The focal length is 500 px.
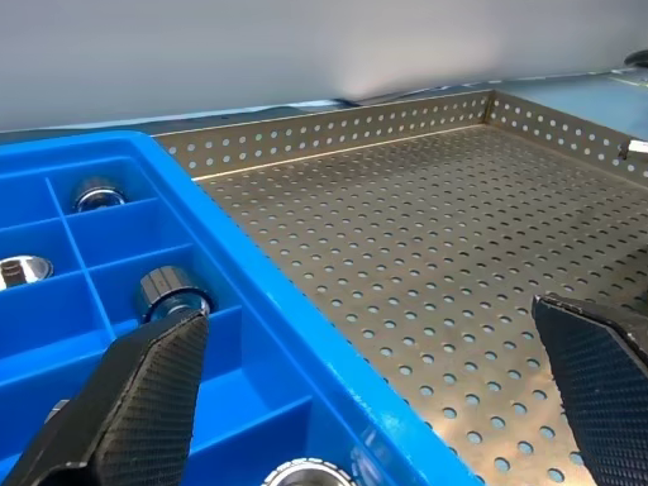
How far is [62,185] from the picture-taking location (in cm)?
30.0

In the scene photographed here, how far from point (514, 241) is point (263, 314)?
25.3 centimetres

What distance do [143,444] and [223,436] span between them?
9.6cm

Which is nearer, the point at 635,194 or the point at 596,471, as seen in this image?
the point at 596,471

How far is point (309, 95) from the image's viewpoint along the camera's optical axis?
23.91 inches

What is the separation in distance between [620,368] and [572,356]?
0.015 m

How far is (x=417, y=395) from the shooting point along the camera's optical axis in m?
0.243

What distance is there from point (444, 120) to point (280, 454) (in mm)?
483

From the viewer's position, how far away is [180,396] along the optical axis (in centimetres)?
8.7

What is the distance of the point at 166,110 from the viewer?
525 mm

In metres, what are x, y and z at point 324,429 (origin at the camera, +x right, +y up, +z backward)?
(0.000, -0.066, -0.176)

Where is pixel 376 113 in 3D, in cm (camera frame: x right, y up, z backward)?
(5.4, 13.4, -51.7)

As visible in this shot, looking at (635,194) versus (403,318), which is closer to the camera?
(403,318)

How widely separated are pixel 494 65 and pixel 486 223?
0.440 m

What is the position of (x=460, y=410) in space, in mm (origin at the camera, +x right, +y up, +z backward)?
(65, -81, -238)

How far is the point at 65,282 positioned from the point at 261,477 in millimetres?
122

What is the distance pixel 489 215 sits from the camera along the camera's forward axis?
0.419 meters

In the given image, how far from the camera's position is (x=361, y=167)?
0.480 m

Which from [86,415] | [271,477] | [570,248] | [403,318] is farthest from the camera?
[570,248]

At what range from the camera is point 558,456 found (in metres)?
0.221

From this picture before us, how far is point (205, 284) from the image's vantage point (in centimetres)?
24.2

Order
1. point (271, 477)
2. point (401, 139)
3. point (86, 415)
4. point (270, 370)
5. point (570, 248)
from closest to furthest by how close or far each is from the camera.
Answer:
point (86, 415) → point (271, 477) → point (270, 370) → point (570, 248) → point (401, 139)

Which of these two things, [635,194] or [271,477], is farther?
[635,194]
